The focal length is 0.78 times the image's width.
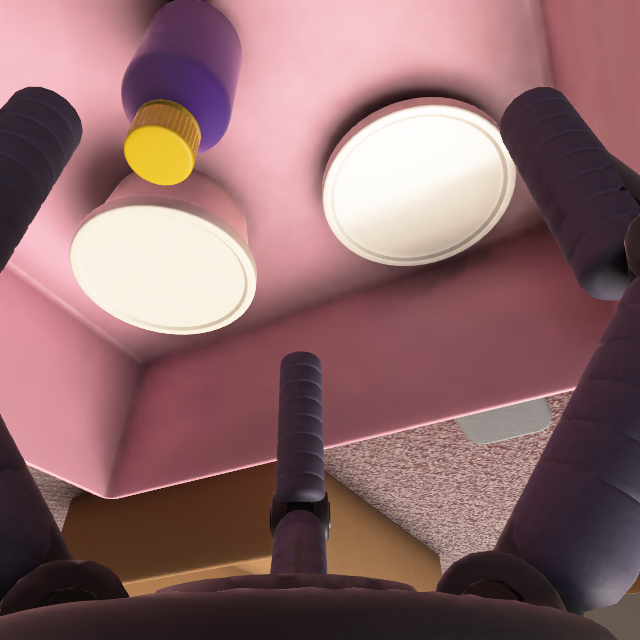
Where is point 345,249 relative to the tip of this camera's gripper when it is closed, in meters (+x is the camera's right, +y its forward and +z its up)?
(0.024, 0.232, 0.026)

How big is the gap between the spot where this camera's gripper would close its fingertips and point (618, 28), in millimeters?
125

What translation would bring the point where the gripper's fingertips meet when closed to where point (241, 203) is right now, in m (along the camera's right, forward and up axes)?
(-0.045, 0.200, 0.052)

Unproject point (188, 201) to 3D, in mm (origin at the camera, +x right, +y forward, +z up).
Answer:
(-73, 279, 66)

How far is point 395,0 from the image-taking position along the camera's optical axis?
0.24 meters

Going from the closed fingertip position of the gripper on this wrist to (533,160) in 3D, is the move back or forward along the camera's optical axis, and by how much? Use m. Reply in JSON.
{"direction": "back", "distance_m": 0.036}

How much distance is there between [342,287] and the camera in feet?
1.28

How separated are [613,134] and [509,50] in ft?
0.29

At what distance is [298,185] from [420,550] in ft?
2.49

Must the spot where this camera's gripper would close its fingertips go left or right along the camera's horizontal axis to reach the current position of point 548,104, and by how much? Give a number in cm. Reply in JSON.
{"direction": "right", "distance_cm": 4.9}

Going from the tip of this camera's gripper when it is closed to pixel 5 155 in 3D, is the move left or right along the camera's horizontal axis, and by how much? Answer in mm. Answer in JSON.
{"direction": "left", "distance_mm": 46}

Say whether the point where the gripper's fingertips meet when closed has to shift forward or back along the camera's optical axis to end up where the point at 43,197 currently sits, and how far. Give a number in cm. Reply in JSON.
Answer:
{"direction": "back", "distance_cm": 3.6}

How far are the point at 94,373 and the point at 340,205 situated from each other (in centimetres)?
24.7

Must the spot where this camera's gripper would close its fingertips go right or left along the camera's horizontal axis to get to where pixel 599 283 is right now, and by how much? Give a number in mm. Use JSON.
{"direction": "right", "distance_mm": 48}

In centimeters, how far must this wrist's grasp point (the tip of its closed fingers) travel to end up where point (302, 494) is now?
7.2

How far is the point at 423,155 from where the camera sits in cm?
28.2

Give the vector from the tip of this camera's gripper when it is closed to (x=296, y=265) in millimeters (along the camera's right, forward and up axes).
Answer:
(-11, 243, 16)

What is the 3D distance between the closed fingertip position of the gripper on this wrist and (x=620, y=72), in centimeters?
12.9

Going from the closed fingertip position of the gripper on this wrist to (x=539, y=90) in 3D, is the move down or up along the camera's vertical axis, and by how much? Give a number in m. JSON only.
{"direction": "up", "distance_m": 0.021}

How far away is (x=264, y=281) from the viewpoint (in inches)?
15.09
